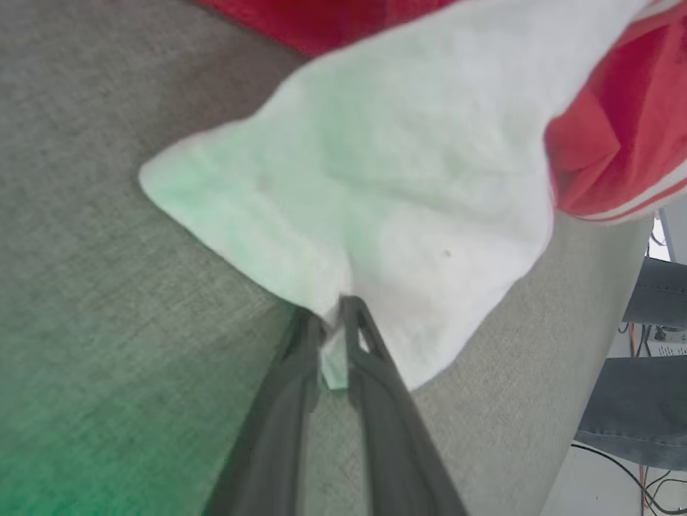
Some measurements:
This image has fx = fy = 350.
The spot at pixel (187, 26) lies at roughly 9 centimeters from the camera.
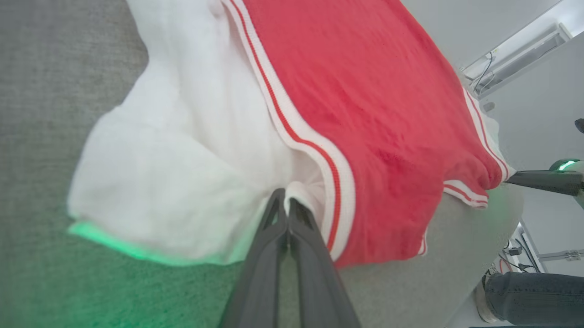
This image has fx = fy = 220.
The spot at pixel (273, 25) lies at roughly 16 centimeters from the camera.
